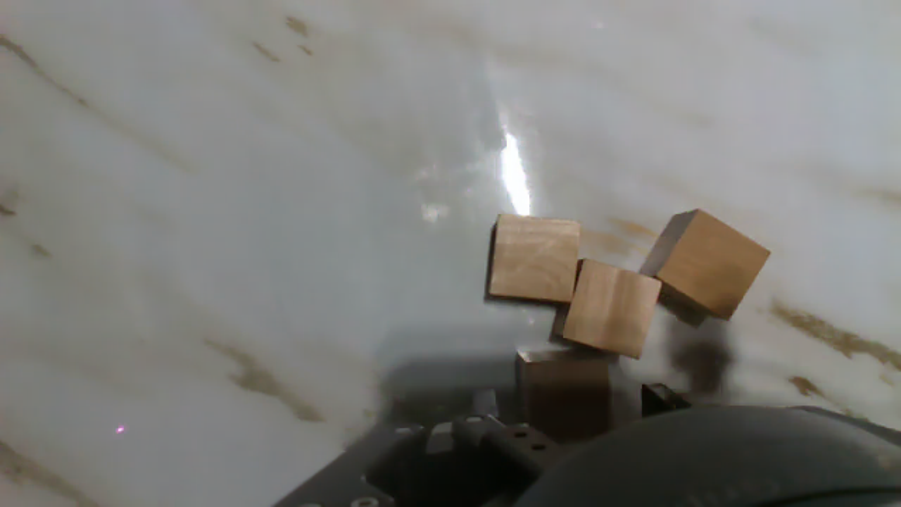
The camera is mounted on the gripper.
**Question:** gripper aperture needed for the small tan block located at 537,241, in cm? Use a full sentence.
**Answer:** The small tan block located at 537,241 has a width of 2.7 cm.

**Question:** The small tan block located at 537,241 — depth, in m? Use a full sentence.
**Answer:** The distance between the lens and the small tan block located at 537,241 is 0.209 m.

